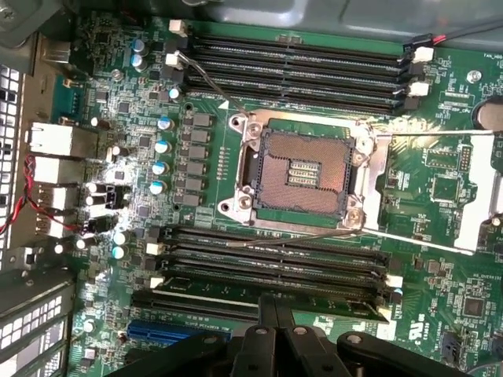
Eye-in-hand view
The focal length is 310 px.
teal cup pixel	No teal cup in view
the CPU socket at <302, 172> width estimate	2.3 inches
